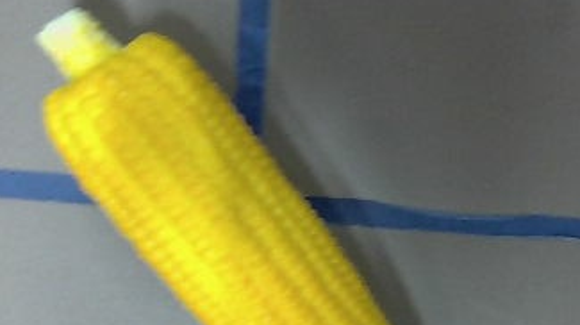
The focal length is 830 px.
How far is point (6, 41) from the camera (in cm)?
27.2
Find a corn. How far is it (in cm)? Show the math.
Location: (241, 258)
Opposite edges: (192, 311), (313, 209)
Span in the image = sqrt((313 - 192)**2 + (311 - 209)**2) = 158 px
Physical span ~ 5.0 cm
Distance from the camera = focal length * physical span / span in the image = 830 * 5.0 / 158 = 26.3 cm
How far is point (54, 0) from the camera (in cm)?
27.0
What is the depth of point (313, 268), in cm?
26.2
